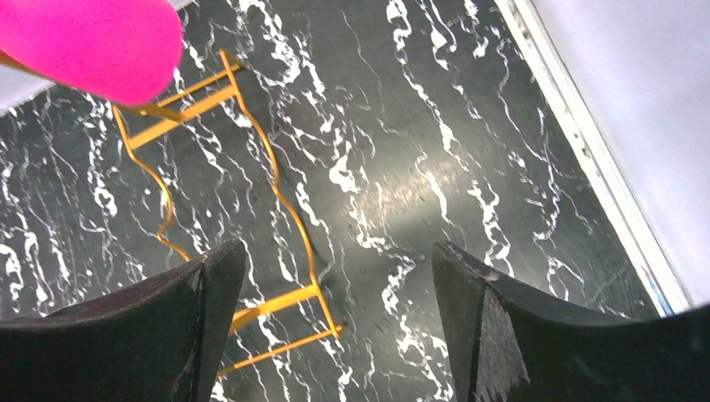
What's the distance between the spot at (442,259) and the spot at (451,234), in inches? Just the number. 11.0
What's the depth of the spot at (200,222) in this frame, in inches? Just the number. 17.7
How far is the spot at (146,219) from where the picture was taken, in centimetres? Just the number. 46.2
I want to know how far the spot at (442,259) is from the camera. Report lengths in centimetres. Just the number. 13.2
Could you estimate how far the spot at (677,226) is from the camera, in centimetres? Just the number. 34.5
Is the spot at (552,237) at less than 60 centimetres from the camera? yes
